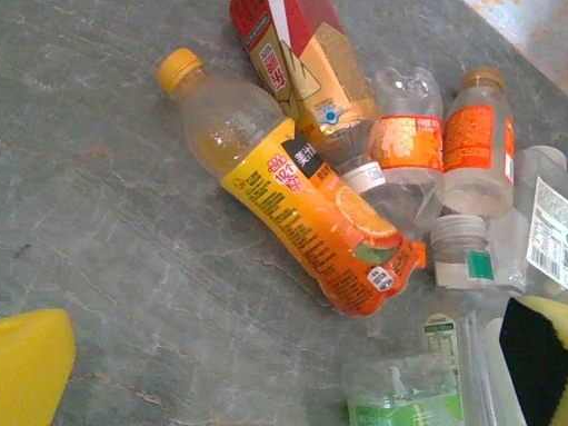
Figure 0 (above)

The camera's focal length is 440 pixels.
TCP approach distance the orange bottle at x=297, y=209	15.3 cm
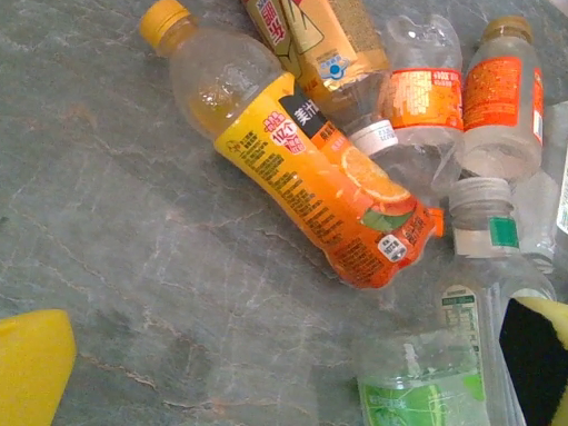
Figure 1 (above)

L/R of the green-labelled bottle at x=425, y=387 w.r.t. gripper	right
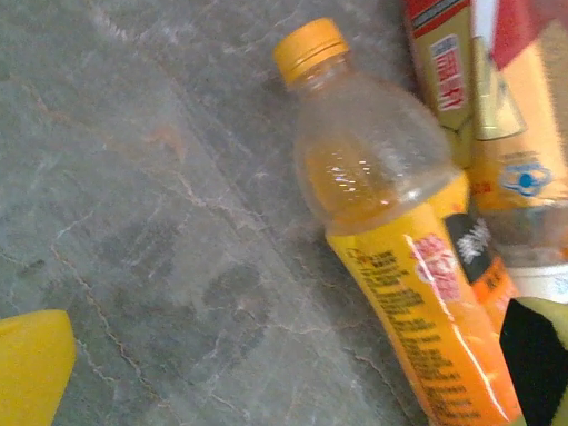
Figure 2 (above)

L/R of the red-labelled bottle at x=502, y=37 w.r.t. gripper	right
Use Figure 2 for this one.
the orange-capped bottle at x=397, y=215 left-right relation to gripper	right
